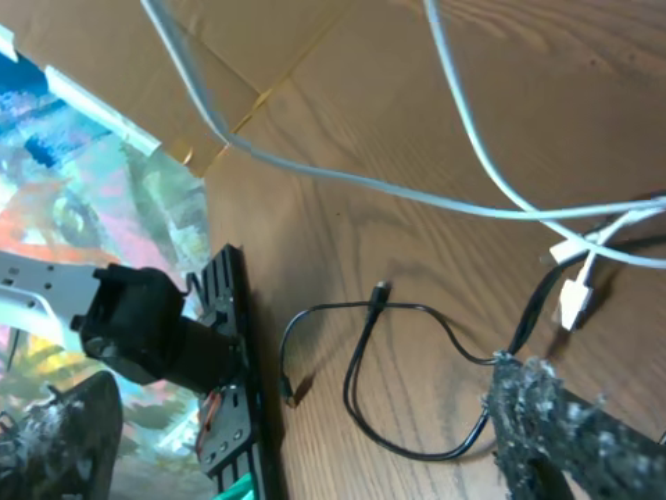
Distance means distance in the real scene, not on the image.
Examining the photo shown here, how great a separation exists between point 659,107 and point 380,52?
1.274 ft

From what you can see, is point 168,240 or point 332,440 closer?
point 332,440

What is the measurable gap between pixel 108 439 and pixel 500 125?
0.378 meters

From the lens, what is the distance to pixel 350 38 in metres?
0.712

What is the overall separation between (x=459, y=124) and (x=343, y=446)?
0.297 metres

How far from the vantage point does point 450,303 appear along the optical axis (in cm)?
33.3

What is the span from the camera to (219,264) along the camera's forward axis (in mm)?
577

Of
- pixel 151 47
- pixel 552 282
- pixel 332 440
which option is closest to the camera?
pixel 552 282

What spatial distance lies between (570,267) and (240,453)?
288 millimetres

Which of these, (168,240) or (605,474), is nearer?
(605,474)

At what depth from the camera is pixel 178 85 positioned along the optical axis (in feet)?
2.640

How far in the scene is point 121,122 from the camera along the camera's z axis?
32.84 inches

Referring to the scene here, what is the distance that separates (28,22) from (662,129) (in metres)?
0.877

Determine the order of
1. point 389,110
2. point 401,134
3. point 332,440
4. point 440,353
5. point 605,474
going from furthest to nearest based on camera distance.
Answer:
1. point 389,110
2. point 401,134
3. point 332,440
4. point 440,353
5. point 605,474

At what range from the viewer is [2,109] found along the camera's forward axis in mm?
778

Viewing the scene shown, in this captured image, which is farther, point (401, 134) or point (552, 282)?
point (401, 134)

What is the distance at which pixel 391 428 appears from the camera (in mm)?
313

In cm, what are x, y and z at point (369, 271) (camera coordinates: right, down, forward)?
(3.2, 1.9, 40.8)

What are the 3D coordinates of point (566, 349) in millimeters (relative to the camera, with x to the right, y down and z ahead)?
(130, 56, 264)

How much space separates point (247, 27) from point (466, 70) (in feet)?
1.587

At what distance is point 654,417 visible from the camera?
0.223 metres

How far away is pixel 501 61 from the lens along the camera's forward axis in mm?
428

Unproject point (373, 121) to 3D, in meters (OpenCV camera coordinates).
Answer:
(0.047, -0.150, 0.533)
